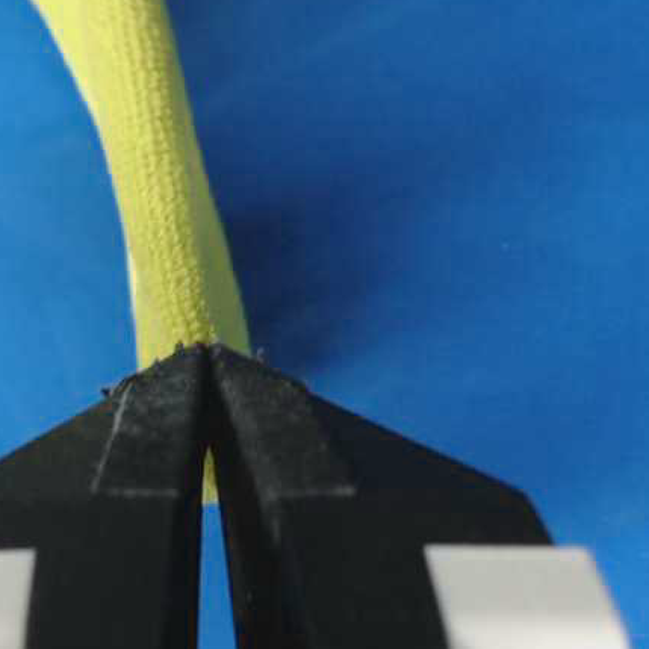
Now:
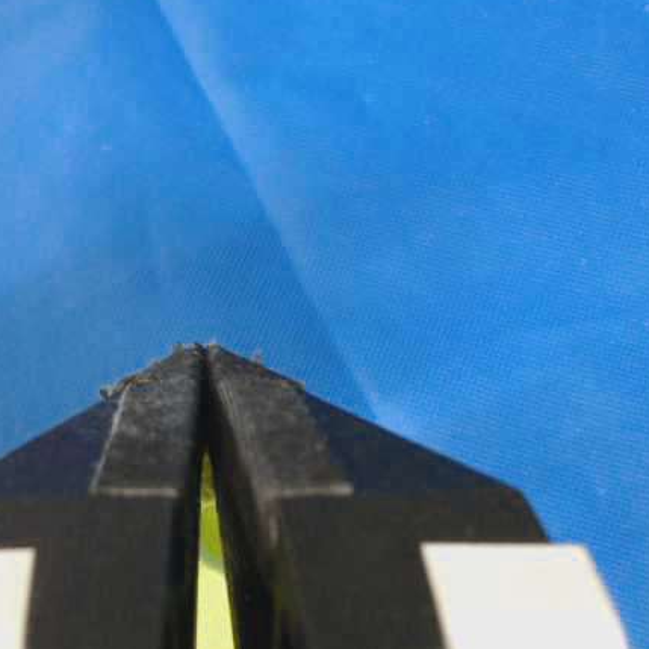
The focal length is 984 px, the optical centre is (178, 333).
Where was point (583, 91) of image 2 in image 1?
out of view
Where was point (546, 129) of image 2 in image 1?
out of view
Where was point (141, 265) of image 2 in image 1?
out of view
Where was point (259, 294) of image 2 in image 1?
out of view
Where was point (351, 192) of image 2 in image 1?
out of view
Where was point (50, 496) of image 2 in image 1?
on the gripper
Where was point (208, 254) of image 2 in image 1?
out of view
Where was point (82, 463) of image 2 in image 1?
on the gripper
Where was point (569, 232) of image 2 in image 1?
out of view
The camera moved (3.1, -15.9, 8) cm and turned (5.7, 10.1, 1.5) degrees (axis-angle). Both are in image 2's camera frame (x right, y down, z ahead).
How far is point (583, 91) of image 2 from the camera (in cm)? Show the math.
Match in image 1: out of view, so can't triangulate
Depth by eye ≈ 30.0 cm
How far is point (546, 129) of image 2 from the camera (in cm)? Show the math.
Match in image 1: out of view, so can't triangulate
Depth by eye ≈ 29.7 cm
